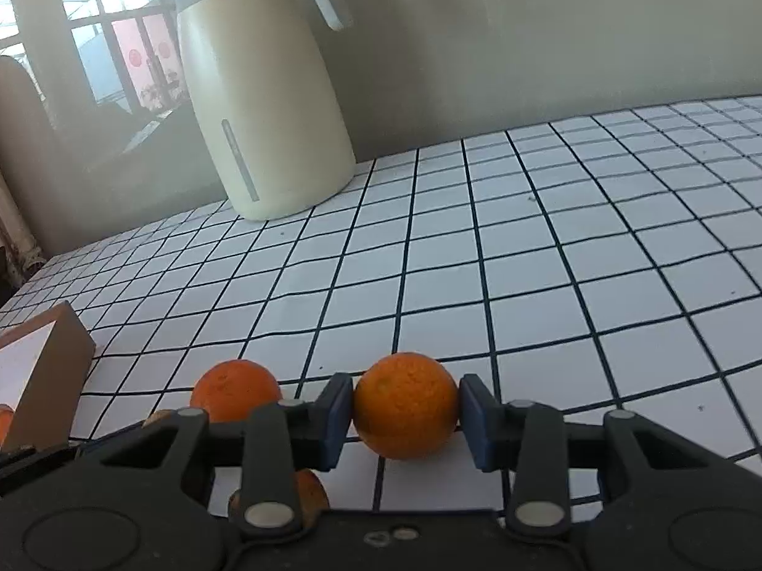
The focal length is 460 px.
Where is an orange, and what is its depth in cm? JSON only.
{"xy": [405, 403], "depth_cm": 12.5}
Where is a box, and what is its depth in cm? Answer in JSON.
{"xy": [35, 369], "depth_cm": 21.1}
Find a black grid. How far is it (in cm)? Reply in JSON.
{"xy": [624, 206], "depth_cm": 27.8}
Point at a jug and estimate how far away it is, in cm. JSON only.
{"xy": [268, 114], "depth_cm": 36.4}
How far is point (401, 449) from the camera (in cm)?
12.7
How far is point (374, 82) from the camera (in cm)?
47.1
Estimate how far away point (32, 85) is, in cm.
47.5
